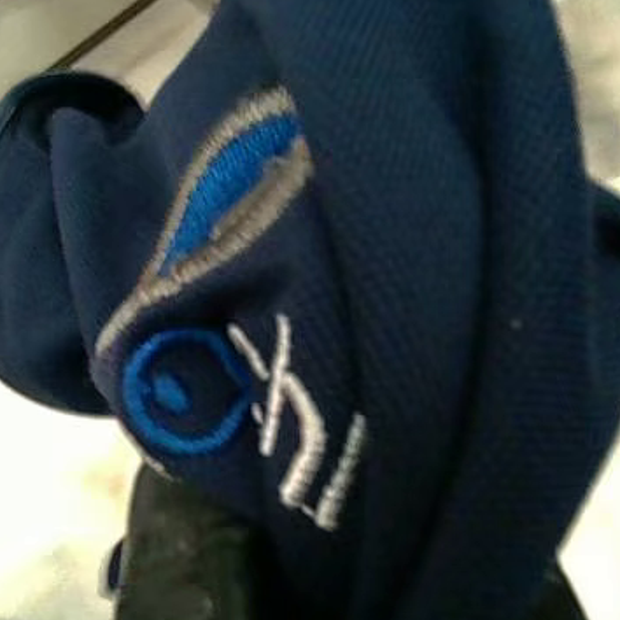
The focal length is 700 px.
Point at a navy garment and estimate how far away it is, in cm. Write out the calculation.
Location: (309, 221)
Edges: (164, 469), (555, 27)
Apparent size = √((555 − 164)² + (469 − 27)²) = 590 px
Real size ≈ 5.3 cm
Distance = focal length × real size / apparent size = 700 × 5.3 / 590 = 6.3 cm
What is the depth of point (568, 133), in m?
0.062
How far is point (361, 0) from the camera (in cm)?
6.0
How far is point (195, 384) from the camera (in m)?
0.064
